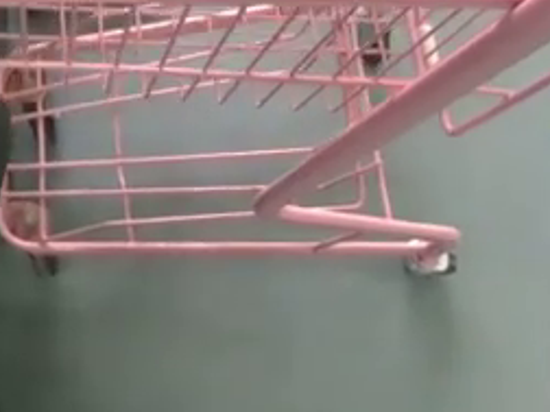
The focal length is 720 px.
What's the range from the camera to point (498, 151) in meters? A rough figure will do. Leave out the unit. 1.16
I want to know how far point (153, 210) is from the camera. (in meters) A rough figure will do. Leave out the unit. 1.04
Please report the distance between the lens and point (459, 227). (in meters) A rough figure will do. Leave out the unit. 1.12
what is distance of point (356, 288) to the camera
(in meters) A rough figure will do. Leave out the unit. 1.08
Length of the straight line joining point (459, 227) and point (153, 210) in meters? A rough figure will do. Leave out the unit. 0.46
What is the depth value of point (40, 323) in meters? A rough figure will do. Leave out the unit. 0.99
